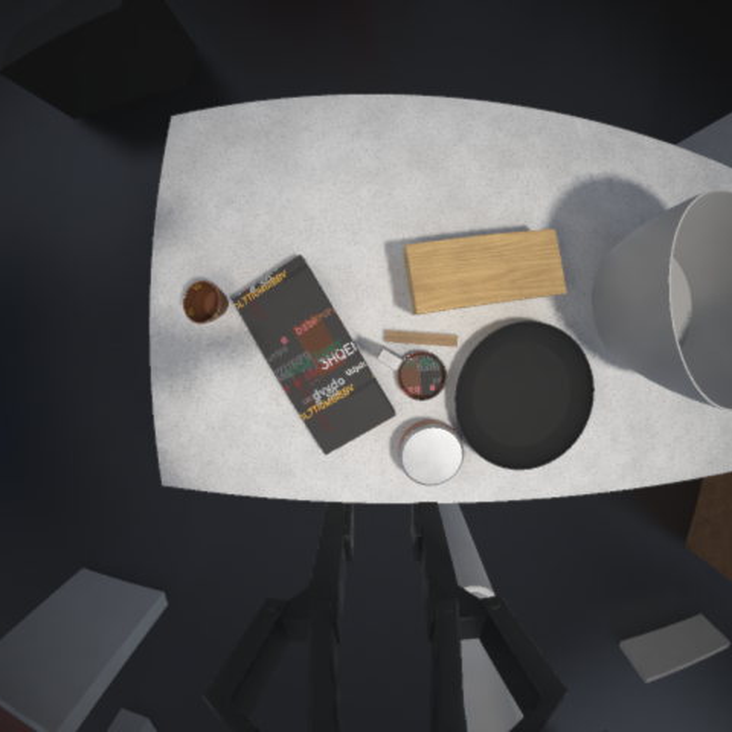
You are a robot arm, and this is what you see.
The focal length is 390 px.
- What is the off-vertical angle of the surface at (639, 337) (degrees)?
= 5
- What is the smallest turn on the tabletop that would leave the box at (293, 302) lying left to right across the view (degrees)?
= 59
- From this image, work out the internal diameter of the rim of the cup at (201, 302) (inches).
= 2
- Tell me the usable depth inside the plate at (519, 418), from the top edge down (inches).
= 1
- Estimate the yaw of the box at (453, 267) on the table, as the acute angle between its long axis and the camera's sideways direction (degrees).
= 10
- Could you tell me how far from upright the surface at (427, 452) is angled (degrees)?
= 90
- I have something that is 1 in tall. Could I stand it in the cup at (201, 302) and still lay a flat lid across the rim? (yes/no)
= yes
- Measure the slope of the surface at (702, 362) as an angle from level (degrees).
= 80
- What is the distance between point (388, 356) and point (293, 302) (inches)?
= 6
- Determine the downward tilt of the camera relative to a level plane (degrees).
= 84
